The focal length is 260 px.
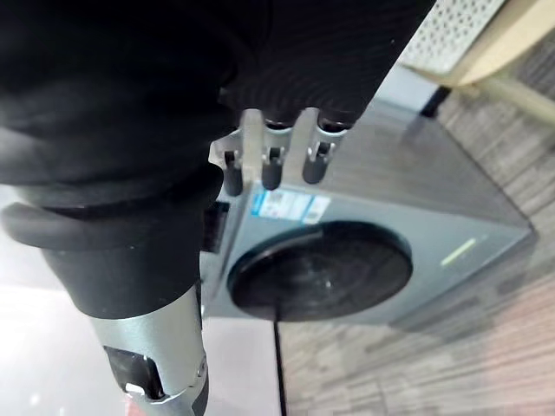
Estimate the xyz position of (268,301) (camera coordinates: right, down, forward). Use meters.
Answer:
(-0.005, 0.213, 0.692)

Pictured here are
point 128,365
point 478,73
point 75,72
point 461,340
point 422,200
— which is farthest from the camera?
point 461,340

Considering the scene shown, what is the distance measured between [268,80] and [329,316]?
81.8 centimetres

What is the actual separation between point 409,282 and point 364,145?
403 mm

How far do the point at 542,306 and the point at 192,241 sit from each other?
78.7cm

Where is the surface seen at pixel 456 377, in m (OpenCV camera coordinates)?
(0.504, 0.425, 0.710)

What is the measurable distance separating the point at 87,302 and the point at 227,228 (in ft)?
1.47

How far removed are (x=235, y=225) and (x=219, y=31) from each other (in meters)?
0.47

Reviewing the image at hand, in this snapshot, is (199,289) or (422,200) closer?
(199,289)

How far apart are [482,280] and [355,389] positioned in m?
0.74

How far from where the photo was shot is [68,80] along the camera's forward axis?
3.5 centimetres

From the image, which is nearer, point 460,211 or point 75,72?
point 75,72

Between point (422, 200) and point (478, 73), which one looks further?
point (422, 200)

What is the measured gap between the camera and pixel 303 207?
0.48 m

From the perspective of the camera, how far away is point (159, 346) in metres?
0.07

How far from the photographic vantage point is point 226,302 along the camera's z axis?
73.7cm

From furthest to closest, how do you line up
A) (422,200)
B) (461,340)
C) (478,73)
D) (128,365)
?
(461,340) → (422,200) → (478,73) → (128,365)

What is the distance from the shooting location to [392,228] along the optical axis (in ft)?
1.77

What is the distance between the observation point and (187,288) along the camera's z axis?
72 mm

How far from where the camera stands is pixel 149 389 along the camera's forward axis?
0.266 feet

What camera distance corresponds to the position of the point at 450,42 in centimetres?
34.6

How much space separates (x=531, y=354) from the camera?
1.820ft

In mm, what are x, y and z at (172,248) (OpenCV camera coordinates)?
(-23, 7, 61)
